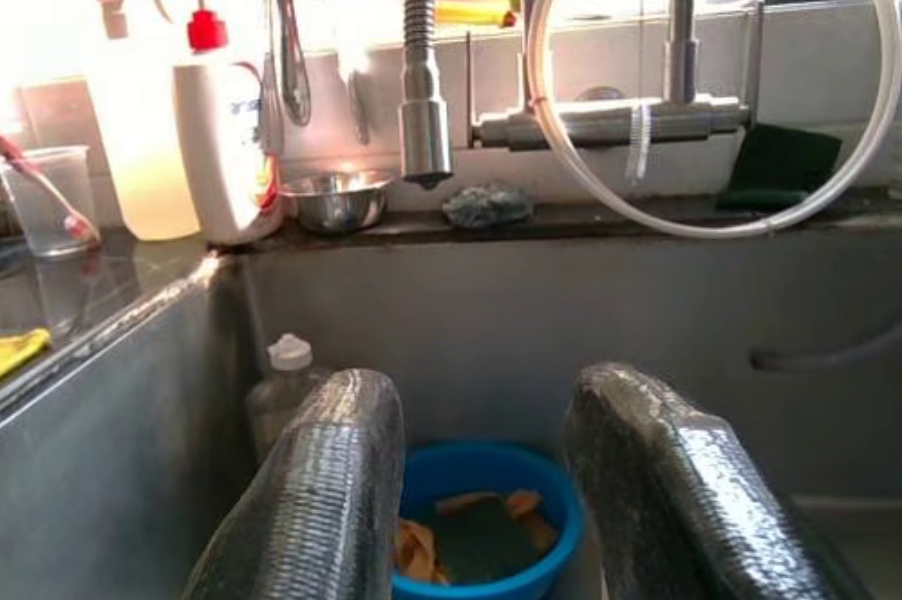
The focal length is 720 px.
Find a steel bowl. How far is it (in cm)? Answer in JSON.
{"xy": [333, 205], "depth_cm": 52.8}
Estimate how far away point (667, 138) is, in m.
0.479
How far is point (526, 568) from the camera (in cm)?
49.2
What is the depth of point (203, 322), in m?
0.484
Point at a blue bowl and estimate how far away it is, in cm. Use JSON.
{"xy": [474, 467], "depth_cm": 56.1}
